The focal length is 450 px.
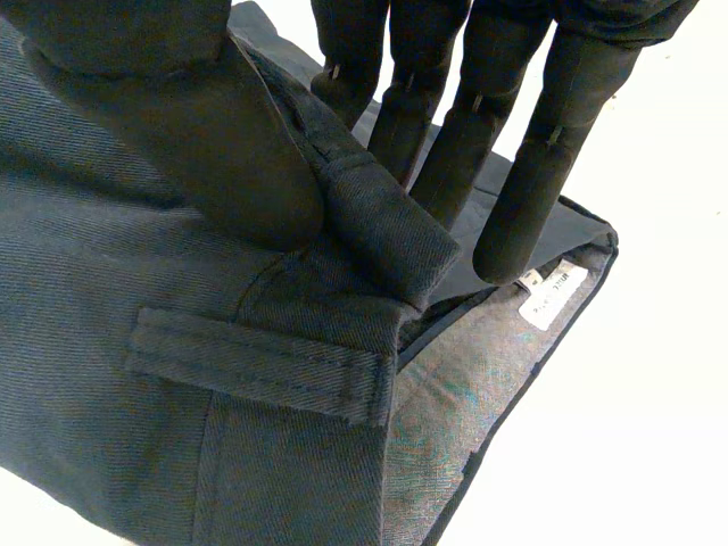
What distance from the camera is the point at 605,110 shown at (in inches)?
23.22

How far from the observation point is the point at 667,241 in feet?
1.56

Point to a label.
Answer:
(552, 296)

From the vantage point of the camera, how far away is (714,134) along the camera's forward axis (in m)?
0.54

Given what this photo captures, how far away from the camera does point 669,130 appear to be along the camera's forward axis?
0.56 metres

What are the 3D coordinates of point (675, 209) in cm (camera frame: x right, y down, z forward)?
(41.3, -7.8, 58.2)

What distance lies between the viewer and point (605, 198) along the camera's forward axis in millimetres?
541

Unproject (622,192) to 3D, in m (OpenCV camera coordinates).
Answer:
(0.338, -0.098, 0.571)

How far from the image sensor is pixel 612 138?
0.60 metres

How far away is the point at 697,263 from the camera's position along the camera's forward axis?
44.1 cm

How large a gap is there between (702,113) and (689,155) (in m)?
0.05

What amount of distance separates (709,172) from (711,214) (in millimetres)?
54

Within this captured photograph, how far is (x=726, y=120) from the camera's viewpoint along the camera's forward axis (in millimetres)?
525

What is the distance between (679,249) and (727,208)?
16.7 centimetres
